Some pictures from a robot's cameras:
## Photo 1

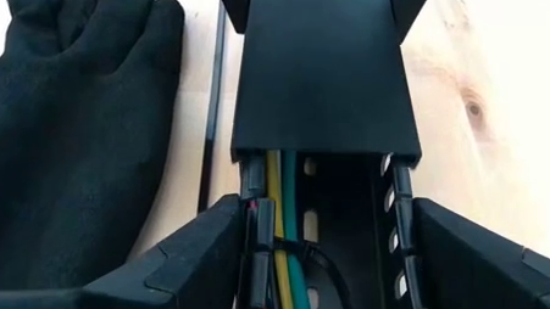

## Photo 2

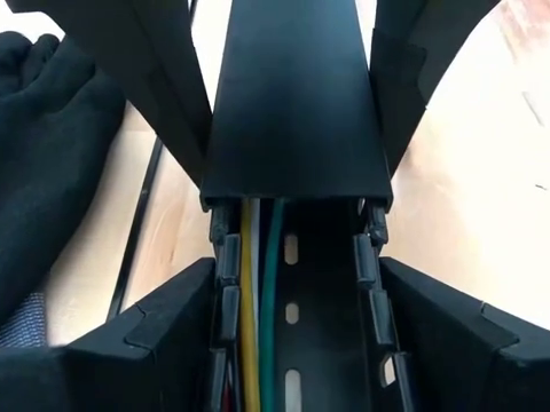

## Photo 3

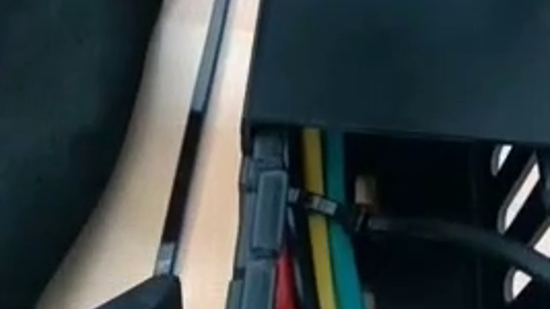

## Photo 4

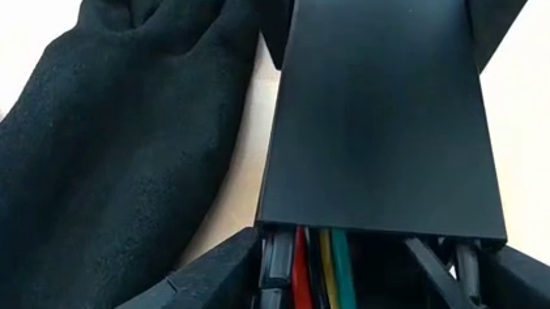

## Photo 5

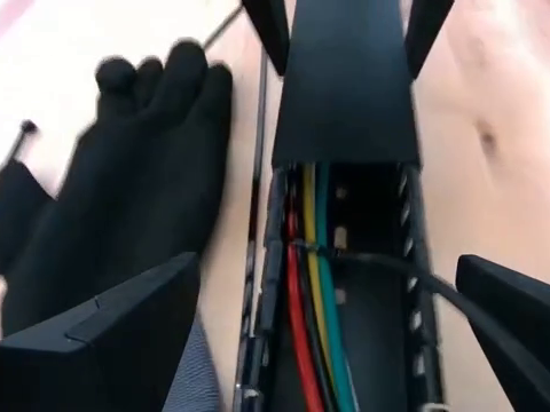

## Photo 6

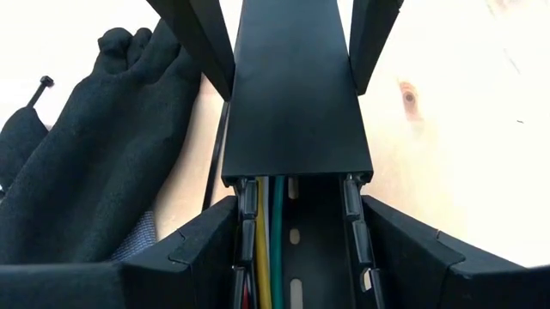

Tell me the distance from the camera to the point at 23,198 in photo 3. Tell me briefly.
Roughly 0.128 m from the viewpoint.
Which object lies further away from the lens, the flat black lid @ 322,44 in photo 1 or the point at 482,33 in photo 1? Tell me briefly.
The point at 482,33 in photo 1, by depth.
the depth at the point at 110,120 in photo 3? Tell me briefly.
0.143 m from the camera.
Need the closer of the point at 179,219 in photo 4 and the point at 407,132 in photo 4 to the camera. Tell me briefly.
Pretty sure it's the point at 407,132 in photo 4.
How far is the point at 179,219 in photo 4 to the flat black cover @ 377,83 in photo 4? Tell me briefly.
That's roughly 0.072 m.
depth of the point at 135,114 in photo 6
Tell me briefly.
About 0.162 m from the camera.
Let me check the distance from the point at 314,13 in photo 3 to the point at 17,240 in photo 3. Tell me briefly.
approx 0.067 m
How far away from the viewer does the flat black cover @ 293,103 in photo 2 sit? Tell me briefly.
Roughly 0.108 m from the viewpoint.
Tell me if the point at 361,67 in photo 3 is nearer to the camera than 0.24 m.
Yes.
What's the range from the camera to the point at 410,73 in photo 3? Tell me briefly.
Looks like 0.105 m.
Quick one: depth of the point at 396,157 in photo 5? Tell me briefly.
Somewhere near 0.118 m.
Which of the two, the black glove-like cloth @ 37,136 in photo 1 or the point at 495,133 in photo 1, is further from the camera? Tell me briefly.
It's the point at 495,133 in photo 1.
